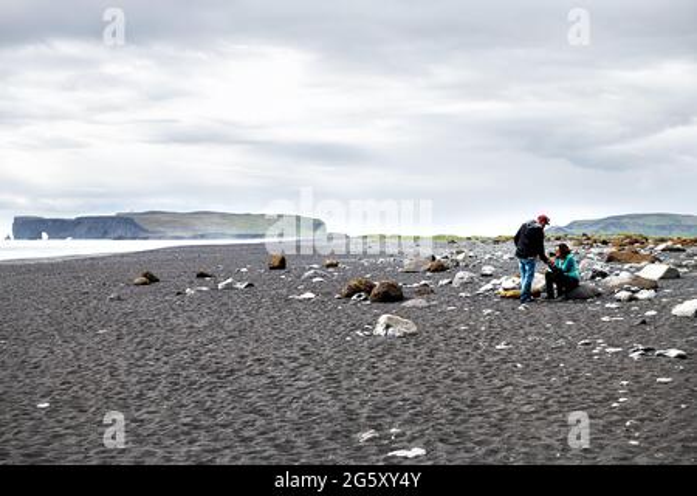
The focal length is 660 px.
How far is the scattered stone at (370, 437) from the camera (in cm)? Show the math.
Edges: (357, 440), (378, 432)
Real size ≈ 26.3 cm
Size in the image = √((378 - 357)² + (440 - 432)²) = 22 px
Depth = focal length · real size / size in the image = 660 · 26.3 / 22 = 789.0 cm
